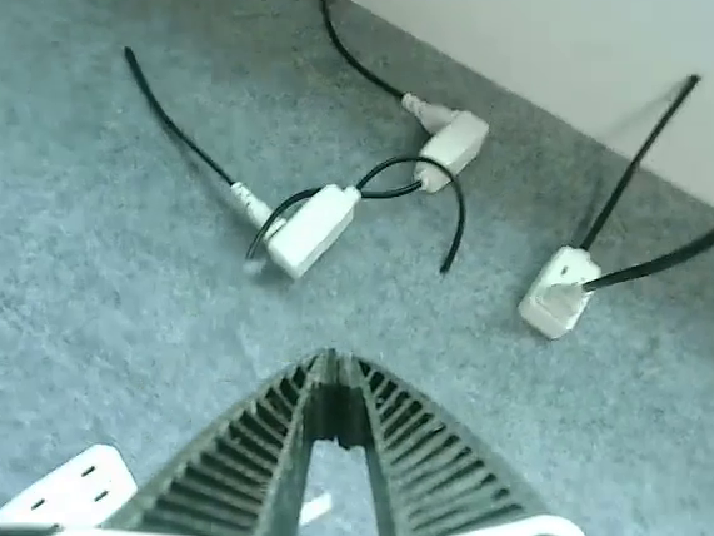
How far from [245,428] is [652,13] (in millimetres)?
319

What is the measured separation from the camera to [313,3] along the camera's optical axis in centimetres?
42.5

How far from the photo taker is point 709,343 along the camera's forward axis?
345 millimetres

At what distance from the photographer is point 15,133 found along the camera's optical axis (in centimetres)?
33.9

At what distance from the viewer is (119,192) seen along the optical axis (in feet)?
1.090

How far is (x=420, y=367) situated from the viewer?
1.025 feet

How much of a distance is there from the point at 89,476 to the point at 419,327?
0.177 meters

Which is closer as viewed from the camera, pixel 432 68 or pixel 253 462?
pixel 253 462

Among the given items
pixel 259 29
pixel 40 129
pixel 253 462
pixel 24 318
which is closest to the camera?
pixel 253 462

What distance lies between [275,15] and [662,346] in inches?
13.62

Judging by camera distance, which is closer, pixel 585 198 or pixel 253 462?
pixel 253 462

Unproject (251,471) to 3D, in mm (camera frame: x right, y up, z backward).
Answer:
(-17, -33, -94)

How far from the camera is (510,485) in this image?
89mm

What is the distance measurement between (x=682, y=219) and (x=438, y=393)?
22.3cm

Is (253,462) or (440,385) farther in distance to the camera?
(440,385)

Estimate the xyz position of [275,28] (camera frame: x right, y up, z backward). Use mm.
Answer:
(-58, 172, -408)

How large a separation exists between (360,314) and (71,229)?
164 mm

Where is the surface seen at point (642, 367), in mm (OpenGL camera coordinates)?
(171, -60, -332)

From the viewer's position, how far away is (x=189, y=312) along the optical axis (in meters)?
0.306

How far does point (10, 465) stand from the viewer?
263 mm

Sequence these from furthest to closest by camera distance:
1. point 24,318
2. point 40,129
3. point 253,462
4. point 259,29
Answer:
point 259,29 → point 40,129 → point 24,318 → point 253,462

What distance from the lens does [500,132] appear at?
0.396 m

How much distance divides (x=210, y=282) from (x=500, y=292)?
0.559 ft
